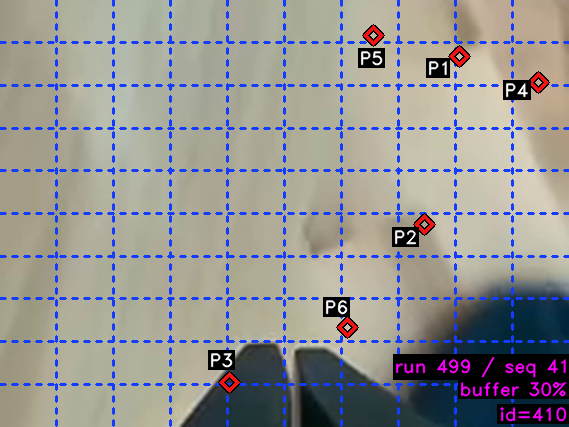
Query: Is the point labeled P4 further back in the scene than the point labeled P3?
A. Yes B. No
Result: A
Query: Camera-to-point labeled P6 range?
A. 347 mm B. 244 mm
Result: A
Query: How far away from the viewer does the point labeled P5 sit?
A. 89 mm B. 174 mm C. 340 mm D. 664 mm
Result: C
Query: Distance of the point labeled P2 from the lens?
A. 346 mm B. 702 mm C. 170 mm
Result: A
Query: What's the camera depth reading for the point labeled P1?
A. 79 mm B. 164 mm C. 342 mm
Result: C
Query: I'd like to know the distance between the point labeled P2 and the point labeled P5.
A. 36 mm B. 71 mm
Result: B
